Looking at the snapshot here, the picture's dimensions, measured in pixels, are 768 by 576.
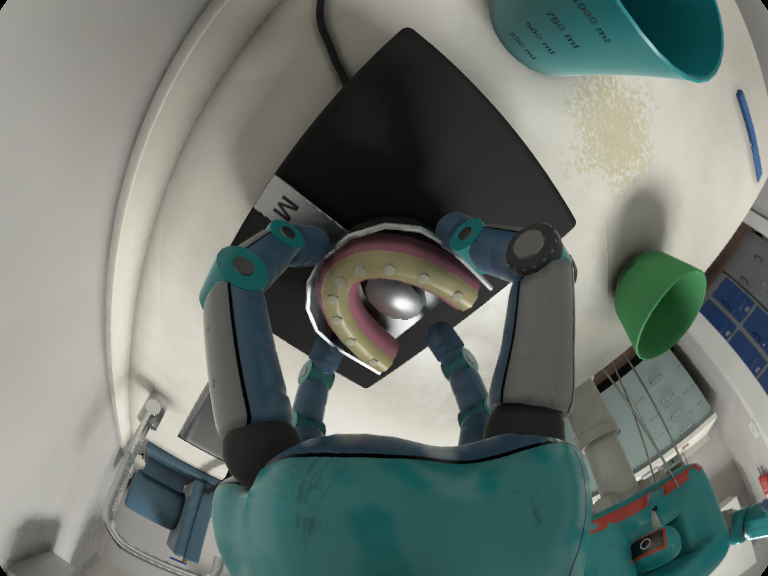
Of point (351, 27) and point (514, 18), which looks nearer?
point (514, 18)

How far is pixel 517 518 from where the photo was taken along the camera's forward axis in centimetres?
2.5

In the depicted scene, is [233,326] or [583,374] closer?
[233,326]

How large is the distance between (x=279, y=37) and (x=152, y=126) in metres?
0.120

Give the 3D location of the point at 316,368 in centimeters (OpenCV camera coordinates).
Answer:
(-3.2, 3.8, 12.8)

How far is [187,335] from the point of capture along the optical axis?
1.071ft

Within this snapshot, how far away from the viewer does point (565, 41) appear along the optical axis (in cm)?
9.4

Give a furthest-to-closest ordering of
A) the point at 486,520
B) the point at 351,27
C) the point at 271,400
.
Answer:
the point at 351,27
the point at 271,400
the point at 486,520

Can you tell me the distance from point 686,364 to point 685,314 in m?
2.509

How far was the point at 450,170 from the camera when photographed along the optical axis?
125 mm

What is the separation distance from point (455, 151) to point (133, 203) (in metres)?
0.261

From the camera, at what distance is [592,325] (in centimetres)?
30.7

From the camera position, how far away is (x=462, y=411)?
4.50 inches

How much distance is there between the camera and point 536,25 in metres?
0.101

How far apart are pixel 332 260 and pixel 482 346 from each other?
0.880 ft

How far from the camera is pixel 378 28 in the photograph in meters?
0.154

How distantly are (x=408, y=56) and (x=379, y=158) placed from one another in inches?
2.01

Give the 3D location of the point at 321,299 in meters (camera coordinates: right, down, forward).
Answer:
(-0.026, 0.005, 0.116)

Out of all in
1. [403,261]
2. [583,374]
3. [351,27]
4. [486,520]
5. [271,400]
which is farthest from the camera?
[583,374]

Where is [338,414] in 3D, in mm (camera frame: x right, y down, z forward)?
(-70, 194, 405)

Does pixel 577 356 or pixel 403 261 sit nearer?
pixel 403 261

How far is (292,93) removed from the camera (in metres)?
0.182

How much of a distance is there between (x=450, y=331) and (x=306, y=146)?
11.1 centimetres
